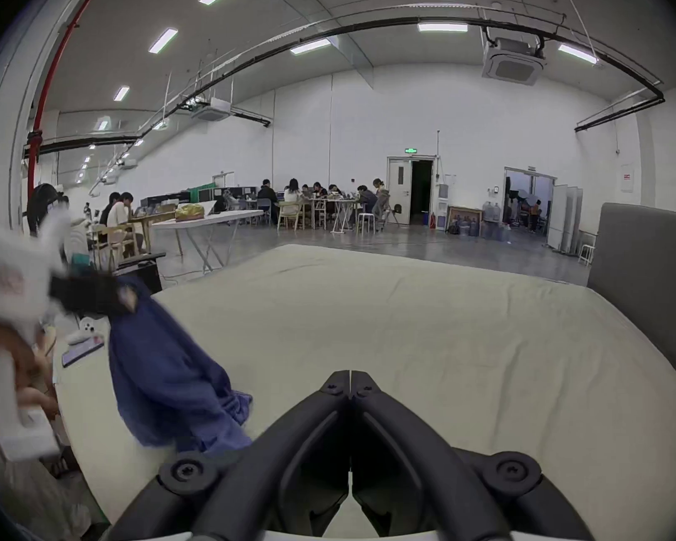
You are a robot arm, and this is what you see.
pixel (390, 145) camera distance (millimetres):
6633
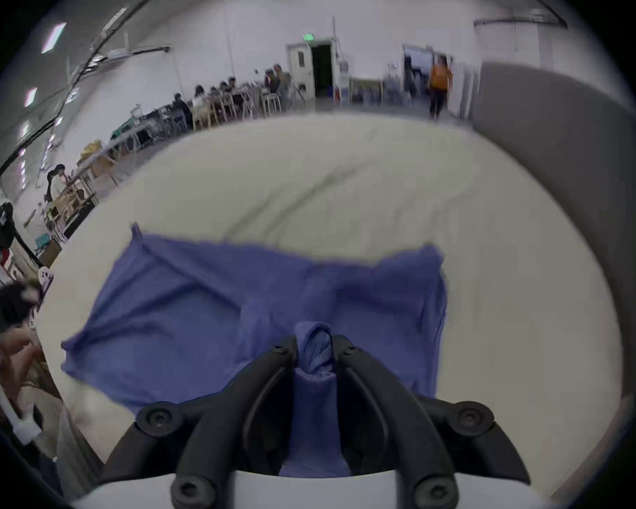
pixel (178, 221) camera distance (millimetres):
344
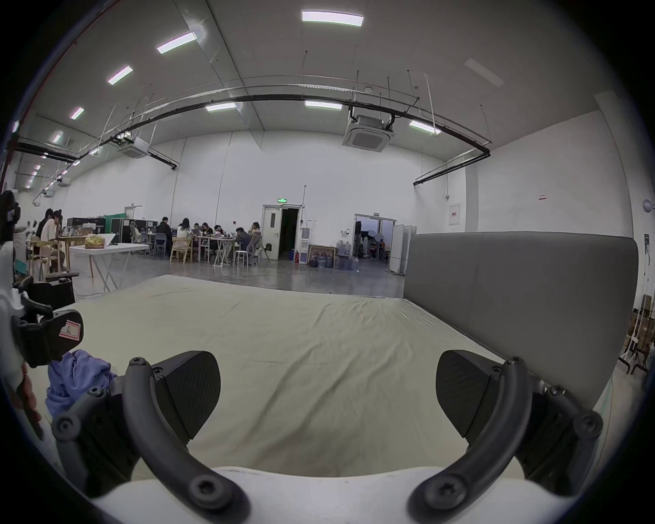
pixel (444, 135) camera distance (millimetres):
5395
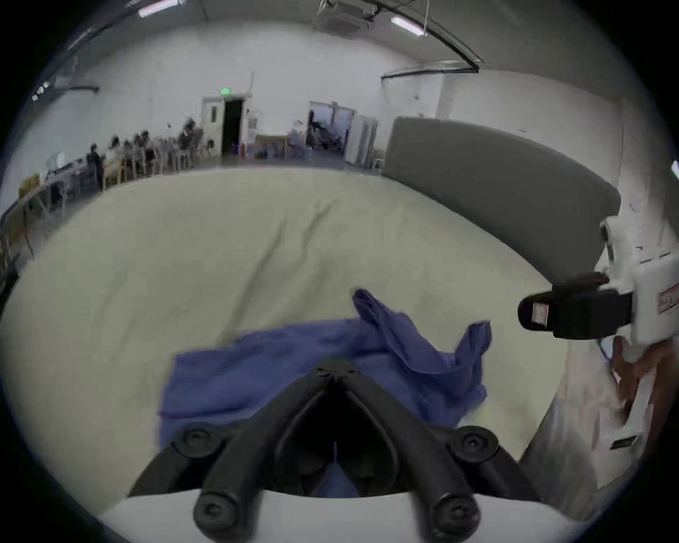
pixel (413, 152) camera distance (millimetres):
1103
